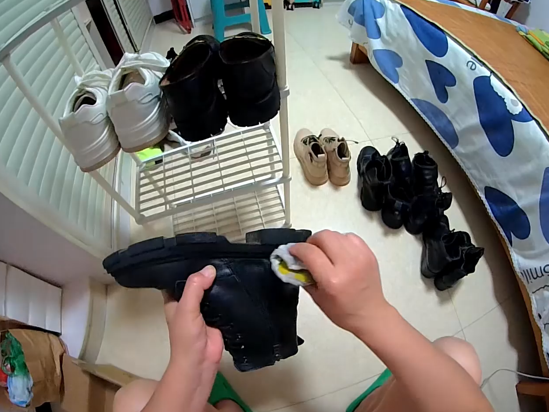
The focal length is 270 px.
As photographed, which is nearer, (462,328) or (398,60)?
(462,328)

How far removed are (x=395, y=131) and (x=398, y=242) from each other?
0.50m

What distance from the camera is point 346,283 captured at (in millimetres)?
249

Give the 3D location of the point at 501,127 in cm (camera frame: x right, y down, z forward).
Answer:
(68.0, -25.8, 57.6)

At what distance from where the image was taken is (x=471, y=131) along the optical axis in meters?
0.70

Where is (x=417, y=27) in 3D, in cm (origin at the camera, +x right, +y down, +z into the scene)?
(52.8, -69.5, 75.3)

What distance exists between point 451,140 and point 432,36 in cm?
39.7

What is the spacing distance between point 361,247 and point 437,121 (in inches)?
33.21

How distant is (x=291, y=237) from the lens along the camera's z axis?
32.2cm

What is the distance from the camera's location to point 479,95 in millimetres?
621

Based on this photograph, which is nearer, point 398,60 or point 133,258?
point 133,258

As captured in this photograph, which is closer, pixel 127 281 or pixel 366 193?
pixel 127 281

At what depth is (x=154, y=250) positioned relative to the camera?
9.89 inches

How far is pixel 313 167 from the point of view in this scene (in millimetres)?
874

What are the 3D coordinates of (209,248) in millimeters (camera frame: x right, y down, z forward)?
(-69, 44, 282)

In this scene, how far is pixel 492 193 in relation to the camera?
670 millimetres

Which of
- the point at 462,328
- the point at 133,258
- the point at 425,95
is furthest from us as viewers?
the point at 425,95

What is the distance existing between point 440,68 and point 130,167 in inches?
48.29

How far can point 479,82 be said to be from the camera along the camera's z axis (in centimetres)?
60.5

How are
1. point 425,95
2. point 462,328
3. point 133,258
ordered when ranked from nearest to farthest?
point 133,258 < point 462,328 < point 425,95

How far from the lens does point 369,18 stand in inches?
36.93

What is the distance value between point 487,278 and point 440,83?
714 millimetres

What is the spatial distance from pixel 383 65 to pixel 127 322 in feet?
4.58
